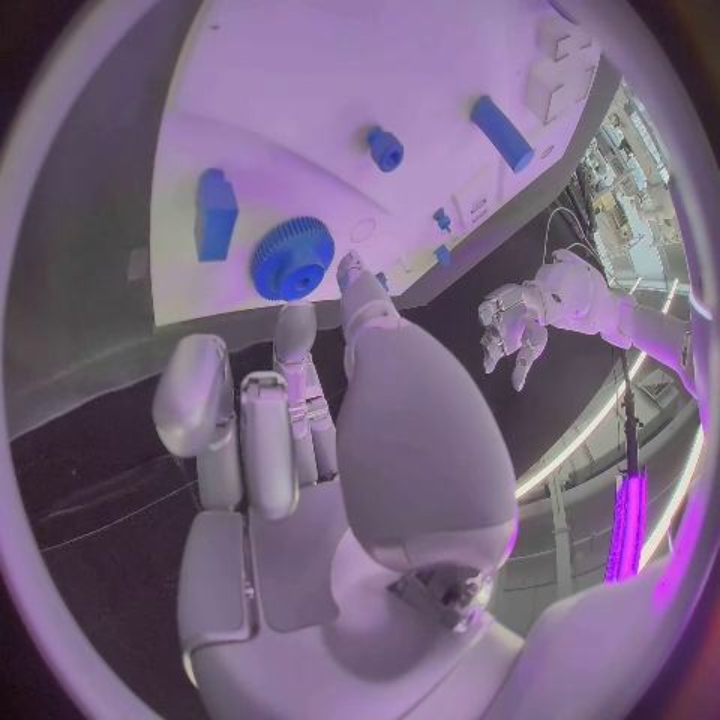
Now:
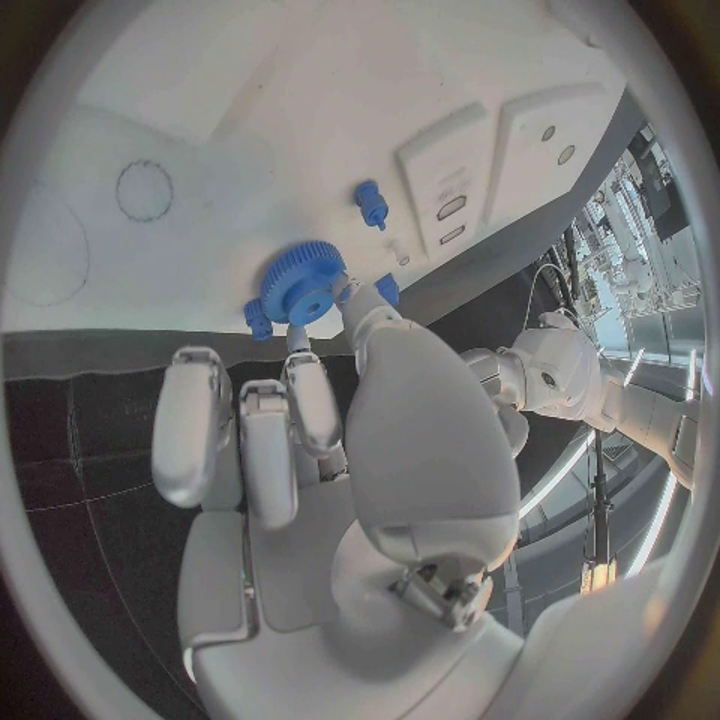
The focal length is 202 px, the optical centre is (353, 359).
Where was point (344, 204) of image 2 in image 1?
[429, 220]
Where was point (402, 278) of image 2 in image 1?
[450, 243]
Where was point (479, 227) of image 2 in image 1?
[496, 204]
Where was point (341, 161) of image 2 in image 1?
[432, 206]
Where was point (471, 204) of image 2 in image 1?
[489, 199]
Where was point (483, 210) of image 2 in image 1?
[497, 196]
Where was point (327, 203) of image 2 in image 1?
[423, 222]
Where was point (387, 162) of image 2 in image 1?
[449, 199]
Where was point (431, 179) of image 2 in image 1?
[468, 200]
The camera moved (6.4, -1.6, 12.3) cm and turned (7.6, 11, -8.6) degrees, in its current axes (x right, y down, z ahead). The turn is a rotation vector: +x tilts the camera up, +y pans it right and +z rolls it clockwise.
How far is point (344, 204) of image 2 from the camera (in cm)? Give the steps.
In image 1: (429, 220)
Lens distortion: too large to triangulate
Depth by eye ≈ 9.8 cm
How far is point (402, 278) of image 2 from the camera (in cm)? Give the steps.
In image 1: (450, 243)
Lens distortion: too large to triangulate
Depth by eye ≈ 21.9 cm
